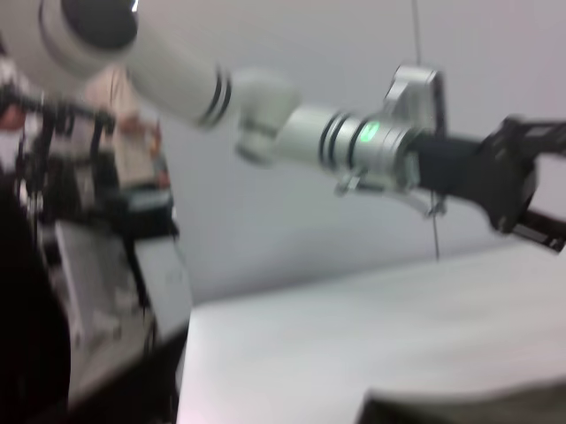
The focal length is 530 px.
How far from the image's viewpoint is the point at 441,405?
1.325 feet

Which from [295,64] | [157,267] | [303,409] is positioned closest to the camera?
[303,409]

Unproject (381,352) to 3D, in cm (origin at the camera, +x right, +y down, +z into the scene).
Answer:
(9.4, 13.9, 53.9)

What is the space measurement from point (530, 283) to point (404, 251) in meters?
0.248

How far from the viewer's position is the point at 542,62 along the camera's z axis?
2.791 ft

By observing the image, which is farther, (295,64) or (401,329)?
(295,64)

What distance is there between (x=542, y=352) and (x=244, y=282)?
1.578 feet

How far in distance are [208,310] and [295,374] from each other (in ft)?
0.835

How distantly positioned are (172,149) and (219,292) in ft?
0.778

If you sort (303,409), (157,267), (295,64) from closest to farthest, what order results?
1. (303,409)
2. (295,64)
3. (157,267)

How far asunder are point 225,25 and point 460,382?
0.582 m

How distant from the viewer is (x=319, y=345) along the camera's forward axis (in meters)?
0.581

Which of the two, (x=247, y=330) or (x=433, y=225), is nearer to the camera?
(x=247, y=330)

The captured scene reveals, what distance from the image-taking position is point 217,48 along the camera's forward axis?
0.790 m

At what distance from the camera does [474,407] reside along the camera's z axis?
37.8 cm

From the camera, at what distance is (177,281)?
1.613 meters

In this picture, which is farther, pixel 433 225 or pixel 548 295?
pixel 433 225

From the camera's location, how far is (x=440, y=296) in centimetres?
65.5

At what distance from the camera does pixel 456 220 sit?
0.880 m

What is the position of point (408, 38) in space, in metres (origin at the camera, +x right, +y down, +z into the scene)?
(0.182, -0.267, 0.817)

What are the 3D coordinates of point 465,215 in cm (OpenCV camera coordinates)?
(29.1, 0.1, 88.1)

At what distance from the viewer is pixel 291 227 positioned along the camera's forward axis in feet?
2.800

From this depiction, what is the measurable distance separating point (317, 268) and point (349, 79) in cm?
30.0
